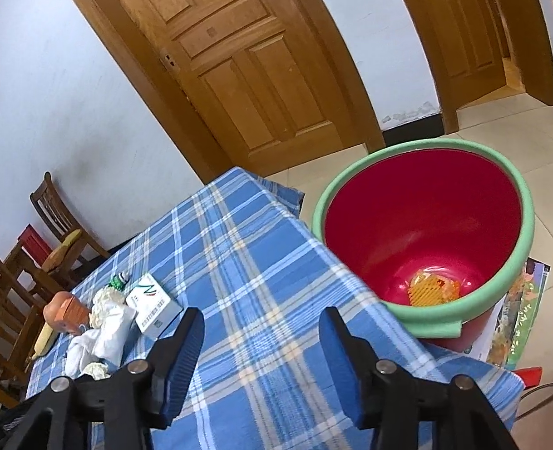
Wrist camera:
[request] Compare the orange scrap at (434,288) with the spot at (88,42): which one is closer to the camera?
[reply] the orange scrap at (434,288)
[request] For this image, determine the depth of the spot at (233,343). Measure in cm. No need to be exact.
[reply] ~21 cm
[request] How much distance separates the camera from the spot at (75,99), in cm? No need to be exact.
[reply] ~116 cm
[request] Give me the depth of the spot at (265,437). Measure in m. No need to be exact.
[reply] ~0.14 m
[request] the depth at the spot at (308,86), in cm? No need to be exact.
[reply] ~134 cm
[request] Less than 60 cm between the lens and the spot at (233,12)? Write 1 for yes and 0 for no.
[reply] 0
